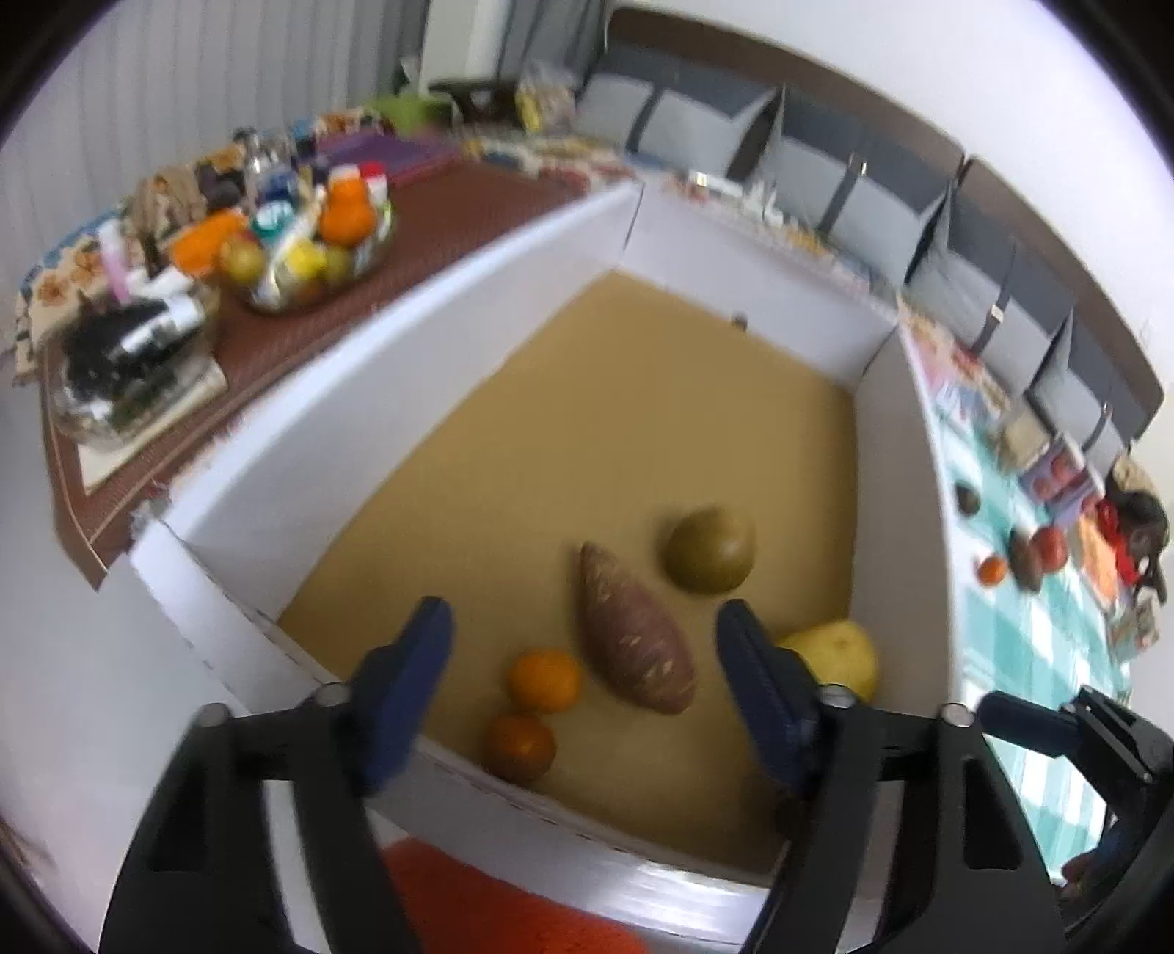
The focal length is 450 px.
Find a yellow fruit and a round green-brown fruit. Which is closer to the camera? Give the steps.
Yellow fruit: at (844, 650), depth ≈ 17.4 cm
Round green-brown fruit: at (710, 549), depth ≈ 22.1 cm
Depths: 17.4 < 22.1
Closer to the camera: yellow fruit
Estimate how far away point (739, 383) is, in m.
0.370
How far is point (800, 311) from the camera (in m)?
0.391
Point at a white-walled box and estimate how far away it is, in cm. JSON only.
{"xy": [412, 412], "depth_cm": 23.3}
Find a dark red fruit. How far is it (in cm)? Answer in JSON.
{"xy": [519, 747], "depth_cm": 15.9}
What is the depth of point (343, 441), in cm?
18.5
